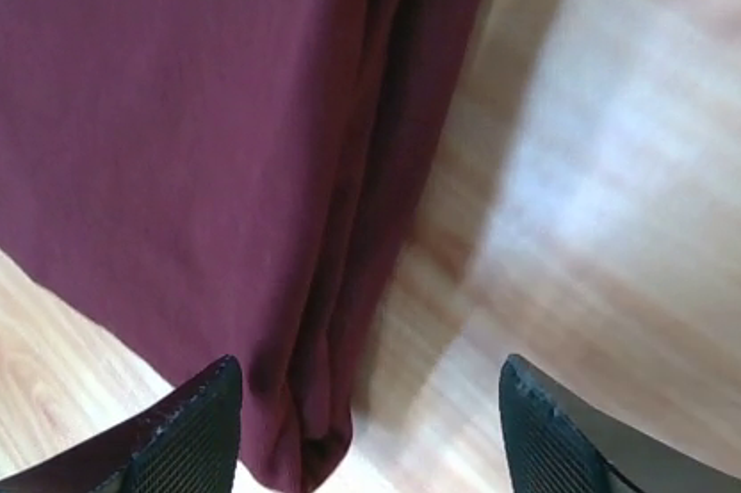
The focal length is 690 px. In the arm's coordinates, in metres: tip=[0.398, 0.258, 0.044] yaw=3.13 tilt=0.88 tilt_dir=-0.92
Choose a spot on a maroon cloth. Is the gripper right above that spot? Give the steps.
Maroon cloth: at (173, 70)
Spot straight below the gripper: (441, 342)
Offset right in the picture ≈ -0.081 m
Offset up in the picture ≈ 0.068 m
Picture right, in the arm's axes = (cos(yaw), sin(yaw)) = (cos(3.13), sin(3.13)) = (-1.000, 0.012)
Picture up, in the arm's axes = (-sin(yaw), cos(yaw)) = (-0.012, -1.000)
Move = offset right * picture right + offset up * picture up = -0.081 * (-1.000, 0.012) + 0.068 * (-0.012, -1.000) = (0.080, -0.069) m
New position = tip + move = (0.398, 0.258) + (0.080, -0.069) = (0.478, 0.189) m
Length of the move = sqrt(0.080^2 + (-0.069)^2) = 0.106 m
Lined up (within 0.02 m)? 0.106 >= 0.02, so no
